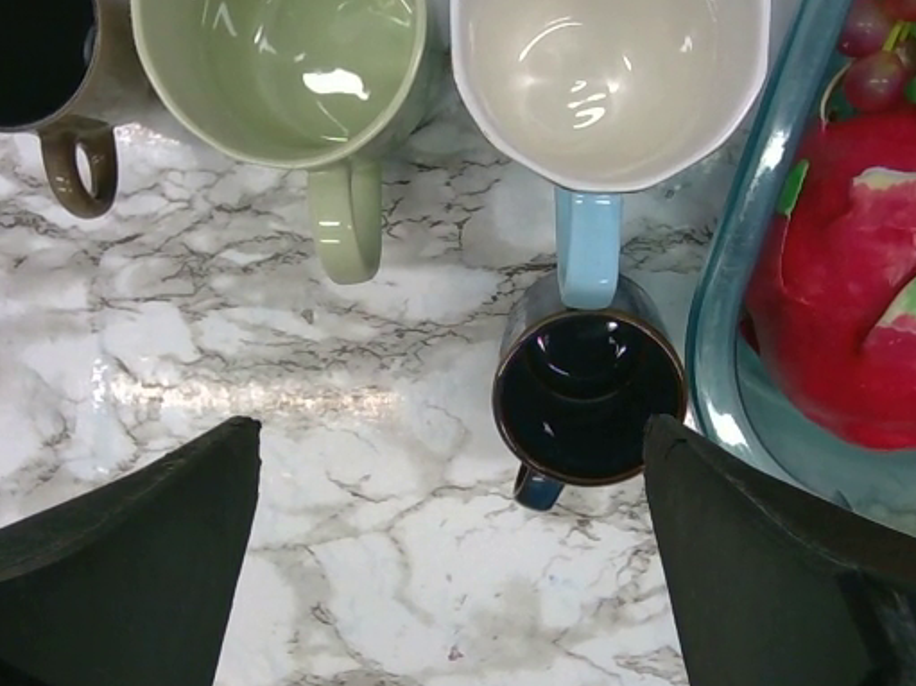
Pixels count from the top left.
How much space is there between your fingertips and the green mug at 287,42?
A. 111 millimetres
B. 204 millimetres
B

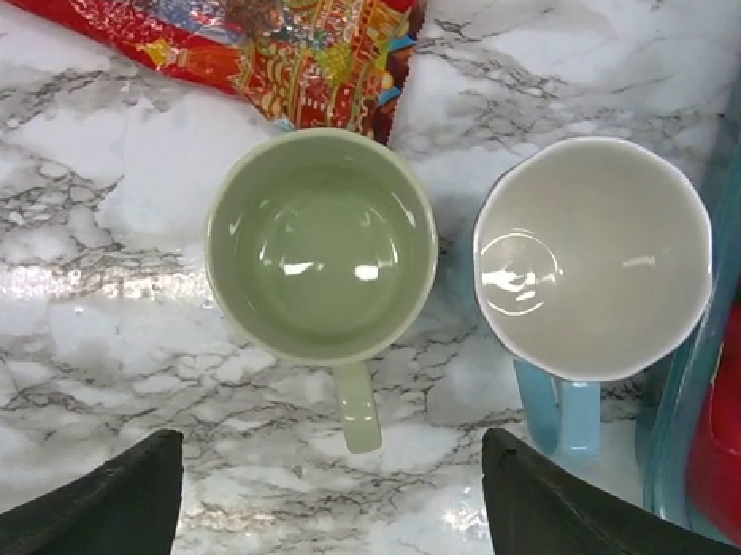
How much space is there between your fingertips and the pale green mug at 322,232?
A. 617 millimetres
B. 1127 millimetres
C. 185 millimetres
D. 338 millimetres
C

